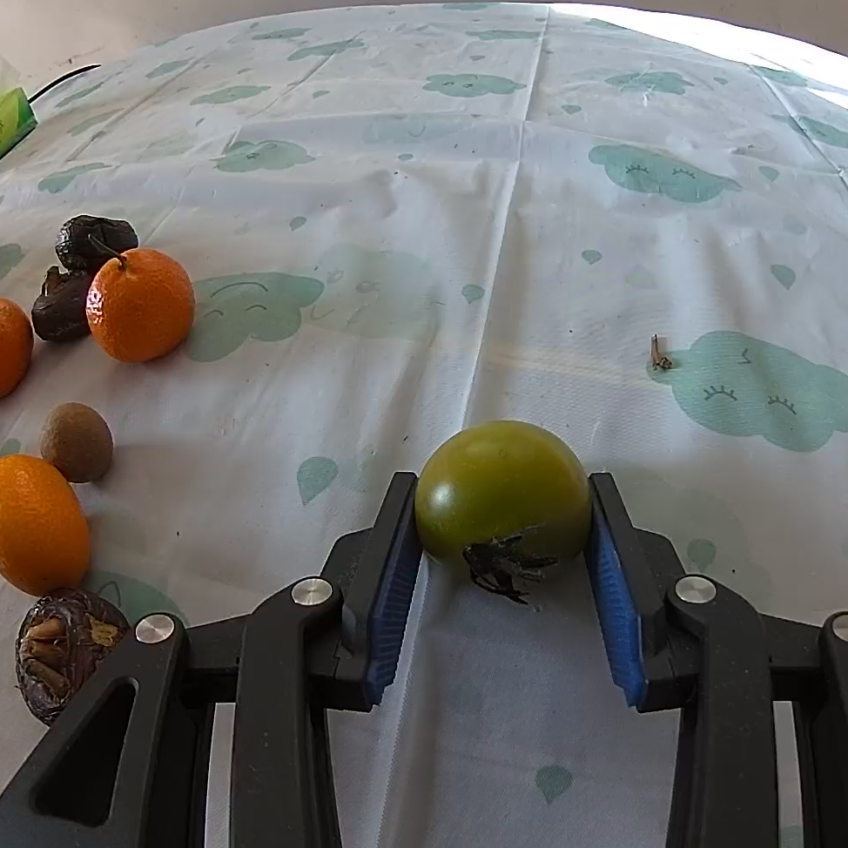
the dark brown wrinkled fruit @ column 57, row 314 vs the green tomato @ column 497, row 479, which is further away the dark brown wrinkled fruit
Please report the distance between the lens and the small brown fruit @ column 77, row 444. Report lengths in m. around 0.115 meters
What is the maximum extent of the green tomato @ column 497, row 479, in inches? around 1.3 inches
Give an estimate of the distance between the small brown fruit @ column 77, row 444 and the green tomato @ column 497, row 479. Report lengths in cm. around 12.0 centimeters
